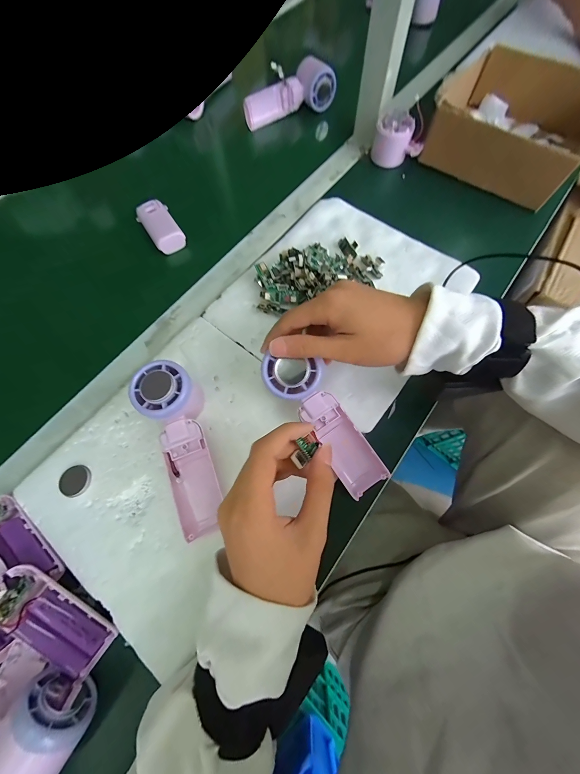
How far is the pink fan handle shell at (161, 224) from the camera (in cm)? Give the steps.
Endpoints: (145, 202), (177, 252)
Actual size: about 8.8 cm
Size in the image = sqrt((177 - 145)^2 + (252 - 202)^2) = 59 px
Focal length: about 280 px
Distance from the camera = focal length * actual size / size in the image = 280 * 8.8 / 59 = 41.8 cm
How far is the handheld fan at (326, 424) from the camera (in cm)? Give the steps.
Endpoints: (267, 352), (371, 487)
Actual size: about 16.4 cm
Size in the image = sqrt((371 - 267)^2 + (487 - 352)^2) = 170 px
Distance from the camera = focal length * actual size / size in the image = 280 * 16.4 / 170 = 27.0 cm
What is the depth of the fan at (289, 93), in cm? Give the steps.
Endpoints: (247, 128), (333, 70)
Actual size: about 18.1 cm
Size in the image = sqrt((333 - 247)^2 + (128 - 70)^2) = 104 px
Distance from the camera = focal length * actual size / size in the image = 280 * 18.1 / 104 = 48.7 cm
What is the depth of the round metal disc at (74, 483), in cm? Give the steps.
Endpoints: (58, 481), (90, 481)
Actual size: about 3.3 cm
Size in the image = 90 - 58 = 32 px
Distance from the camera = focal length * actual size / size in the image = 280 * 3.3 / 32 = 28.9 cm
